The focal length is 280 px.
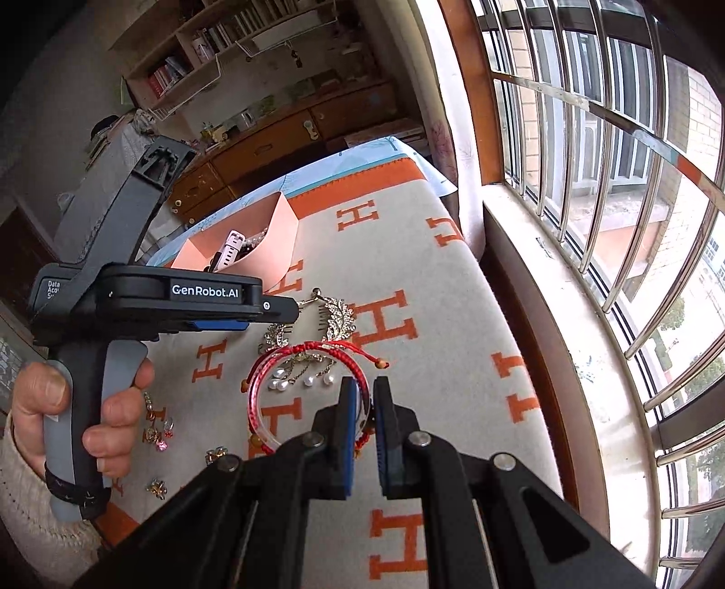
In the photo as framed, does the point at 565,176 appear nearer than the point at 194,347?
No

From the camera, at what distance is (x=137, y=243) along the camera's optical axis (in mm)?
97

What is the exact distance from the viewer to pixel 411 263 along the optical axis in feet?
0.724

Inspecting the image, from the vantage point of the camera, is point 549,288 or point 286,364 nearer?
point 286,364

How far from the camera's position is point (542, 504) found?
0.156 ft

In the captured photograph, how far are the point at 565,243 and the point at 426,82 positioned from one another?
0.519 meters

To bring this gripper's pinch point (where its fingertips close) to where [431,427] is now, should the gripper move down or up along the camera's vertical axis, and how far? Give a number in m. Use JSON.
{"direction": "down", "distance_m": 0.028}

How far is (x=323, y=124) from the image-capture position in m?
0.892

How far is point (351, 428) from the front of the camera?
0.088 meters

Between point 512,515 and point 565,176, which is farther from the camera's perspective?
point 565,176

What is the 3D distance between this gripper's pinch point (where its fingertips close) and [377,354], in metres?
0.055

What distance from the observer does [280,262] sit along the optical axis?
264 mm

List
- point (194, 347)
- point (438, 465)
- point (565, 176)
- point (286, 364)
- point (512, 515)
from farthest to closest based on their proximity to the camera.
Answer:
point (565, 176)
point (194, 347)
point (286, 364)
point (438, 465)
point (512, 515)

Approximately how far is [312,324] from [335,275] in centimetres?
5.2

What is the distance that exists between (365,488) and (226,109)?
5.943ft

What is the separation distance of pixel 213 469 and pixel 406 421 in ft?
0.211

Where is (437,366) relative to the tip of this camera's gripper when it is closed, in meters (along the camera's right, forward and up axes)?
(0.044, 0.034, 0.003)

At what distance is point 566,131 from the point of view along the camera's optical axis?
36.0 cm

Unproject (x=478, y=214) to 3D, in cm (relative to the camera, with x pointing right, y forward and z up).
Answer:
(35.0, 75.7, 29.9)

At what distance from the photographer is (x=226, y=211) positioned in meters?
0.492

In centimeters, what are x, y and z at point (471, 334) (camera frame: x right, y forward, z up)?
(6.9, 16.7, -1.4)

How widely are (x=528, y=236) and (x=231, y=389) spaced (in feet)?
2.481

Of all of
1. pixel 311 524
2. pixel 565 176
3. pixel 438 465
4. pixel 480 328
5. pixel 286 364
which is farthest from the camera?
pixel 565 176

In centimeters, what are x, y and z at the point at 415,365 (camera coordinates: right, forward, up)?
(3.2, 16.9, -3.3)

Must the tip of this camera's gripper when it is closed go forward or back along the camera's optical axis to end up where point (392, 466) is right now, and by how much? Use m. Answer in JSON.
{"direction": "back", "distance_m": 0.059}

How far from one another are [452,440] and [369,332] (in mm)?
94

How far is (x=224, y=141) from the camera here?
3.540 feet
